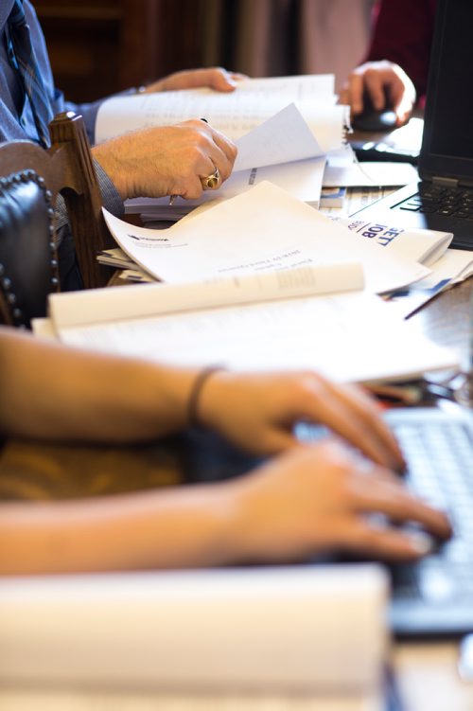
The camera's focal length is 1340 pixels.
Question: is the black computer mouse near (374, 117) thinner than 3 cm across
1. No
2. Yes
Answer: 1

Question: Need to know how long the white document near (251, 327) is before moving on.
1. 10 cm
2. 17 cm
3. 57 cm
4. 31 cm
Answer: 4

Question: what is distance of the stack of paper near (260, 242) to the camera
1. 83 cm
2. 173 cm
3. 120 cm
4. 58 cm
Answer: 3

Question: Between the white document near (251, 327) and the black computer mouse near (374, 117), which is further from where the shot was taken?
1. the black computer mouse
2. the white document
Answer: 1

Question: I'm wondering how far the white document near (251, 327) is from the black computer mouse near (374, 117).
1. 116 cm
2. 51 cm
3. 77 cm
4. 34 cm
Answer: 3

